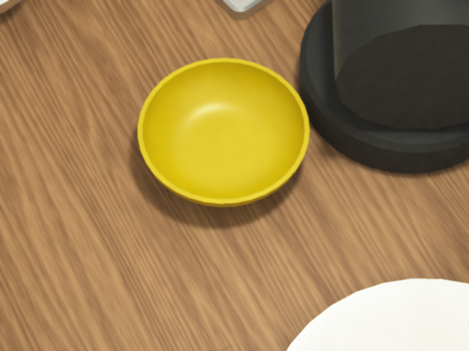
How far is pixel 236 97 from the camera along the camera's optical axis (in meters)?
0.74

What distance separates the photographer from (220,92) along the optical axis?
2.435 feet

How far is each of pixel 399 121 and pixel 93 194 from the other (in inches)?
7.96

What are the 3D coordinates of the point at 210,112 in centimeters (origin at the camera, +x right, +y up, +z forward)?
(-1.6, 4.3, 74.1)

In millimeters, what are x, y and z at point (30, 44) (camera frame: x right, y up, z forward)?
(-144, 92, 774)

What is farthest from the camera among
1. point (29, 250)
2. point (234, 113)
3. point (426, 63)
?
point (234, 113)

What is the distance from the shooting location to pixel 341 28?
2.124ft

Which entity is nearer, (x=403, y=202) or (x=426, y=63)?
(x=426, y=63)

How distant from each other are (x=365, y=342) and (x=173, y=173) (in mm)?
165

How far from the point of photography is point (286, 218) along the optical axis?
0.71 m

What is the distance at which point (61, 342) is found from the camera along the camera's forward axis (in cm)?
66.5

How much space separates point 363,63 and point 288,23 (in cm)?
16.2

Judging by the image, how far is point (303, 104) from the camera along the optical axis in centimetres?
71.4

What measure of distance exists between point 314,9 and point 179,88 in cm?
12.6

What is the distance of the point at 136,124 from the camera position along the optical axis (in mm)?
742

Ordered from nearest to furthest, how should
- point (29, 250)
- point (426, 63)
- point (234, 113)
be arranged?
1. point (426, 63)
2. point (29, 250)
3. point (234, 113)

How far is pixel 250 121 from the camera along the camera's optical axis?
738 mm

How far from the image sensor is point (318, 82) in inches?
28.19

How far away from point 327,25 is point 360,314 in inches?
7.89

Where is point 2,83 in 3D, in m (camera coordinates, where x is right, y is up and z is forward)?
(-0.160, 0.063, 0.758)

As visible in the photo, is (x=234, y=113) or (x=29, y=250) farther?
(x=234, y=113)

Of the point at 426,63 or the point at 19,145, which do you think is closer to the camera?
the point at 426,63

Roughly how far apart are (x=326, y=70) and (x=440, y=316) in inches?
6.96
